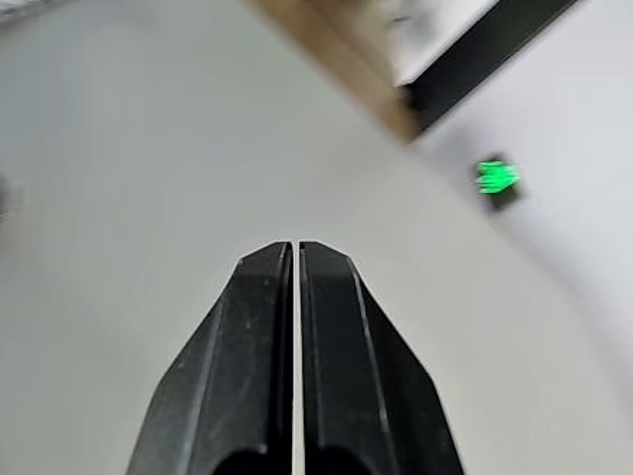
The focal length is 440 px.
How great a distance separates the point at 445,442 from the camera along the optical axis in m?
0.059

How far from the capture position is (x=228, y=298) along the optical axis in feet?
0.239

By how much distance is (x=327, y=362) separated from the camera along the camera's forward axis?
6.2cm

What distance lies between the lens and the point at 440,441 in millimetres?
58

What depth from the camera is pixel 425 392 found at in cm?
6.2

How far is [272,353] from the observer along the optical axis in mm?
63

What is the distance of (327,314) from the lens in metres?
0.068

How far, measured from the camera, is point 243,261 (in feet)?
0.286
